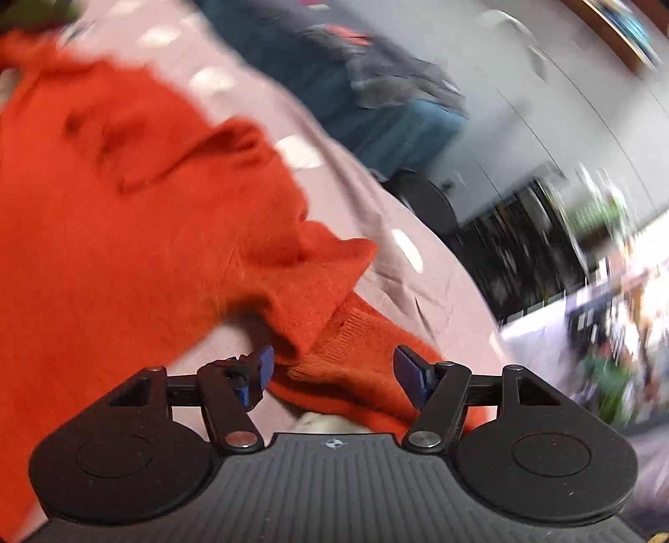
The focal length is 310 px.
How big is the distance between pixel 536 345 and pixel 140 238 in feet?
8.791

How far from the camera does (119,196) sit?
214 millimetres

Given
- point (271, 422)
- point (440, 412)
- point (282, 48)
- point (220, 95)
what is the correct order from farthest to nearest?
point (282, 48) → point (220, 95) → point (271, 422) → point (440, 412)

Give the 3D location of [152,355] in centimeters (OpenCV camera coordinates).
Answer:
(-12.5, 5.6, 17.8)

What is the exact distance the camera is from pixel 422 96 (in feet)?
2.427

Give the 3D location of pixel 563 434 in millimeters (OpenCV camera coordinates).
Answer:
(49, 35, 47)

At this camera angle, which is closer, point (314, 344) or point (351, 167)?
point (314, 344)

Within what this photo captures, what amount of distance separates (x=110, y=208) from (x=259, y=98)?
0.299 m

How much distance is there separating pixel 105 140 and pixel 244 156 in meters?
0.151

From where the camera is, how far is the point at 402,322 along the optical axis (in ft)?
0.899

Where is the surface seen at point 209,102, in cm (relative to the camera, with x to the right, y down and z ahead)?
(-17.2, -23.1, 34.6)

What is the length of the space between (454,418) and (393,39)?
166.3cm

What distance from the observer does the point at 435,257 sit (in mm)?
364

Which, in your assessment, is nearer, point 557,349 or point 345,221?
point 345,221

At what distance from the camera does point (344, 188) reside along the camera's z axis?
370mm

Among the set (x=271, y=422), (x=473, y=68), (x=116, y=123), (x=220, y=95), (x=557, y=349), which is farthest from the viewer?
(x=557, y=349)

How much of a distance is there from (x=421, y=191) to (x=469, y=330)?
78.0 centimetres

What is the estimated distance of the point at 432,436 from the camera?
5.7 centimetres

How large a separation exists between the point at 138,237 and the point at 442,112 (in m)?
0.924

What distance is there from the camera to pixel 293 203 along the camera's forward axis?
11.19 inches

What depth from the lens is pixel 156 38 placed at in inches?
14.06

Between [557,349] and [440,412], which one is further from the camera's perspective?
[557,349]

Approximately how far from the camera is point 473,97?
1.061m
